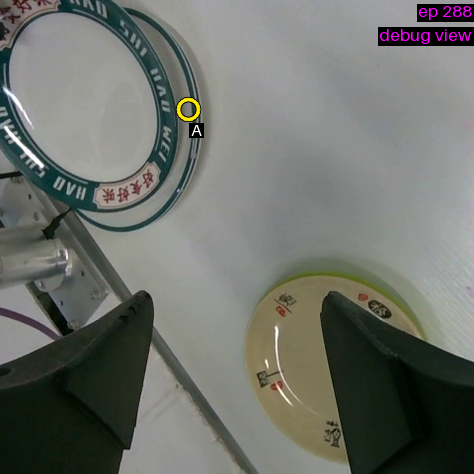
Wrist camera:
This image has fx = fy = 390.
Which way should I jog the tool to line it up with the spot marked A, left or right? left
